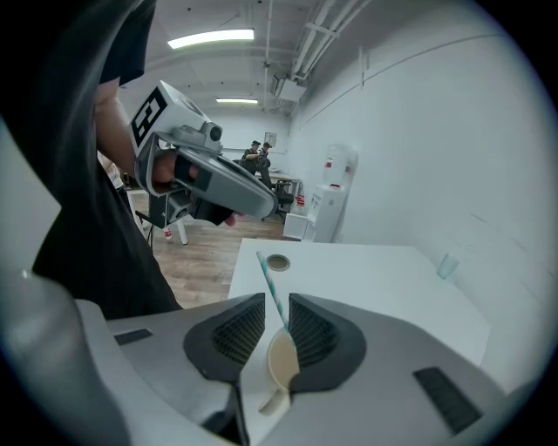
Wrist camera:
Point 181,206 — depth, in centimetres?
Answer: Point 181,206 sits about 12.4 cm away.
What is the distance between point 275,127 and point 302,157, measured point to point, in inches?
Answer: About 93.4 in.
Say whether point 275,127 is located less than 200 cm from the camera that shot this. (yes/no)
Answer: no
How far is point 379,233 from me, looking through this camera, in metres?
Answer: I'd estimate 0.875 m.
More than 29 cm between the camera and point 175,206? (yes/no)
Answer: no
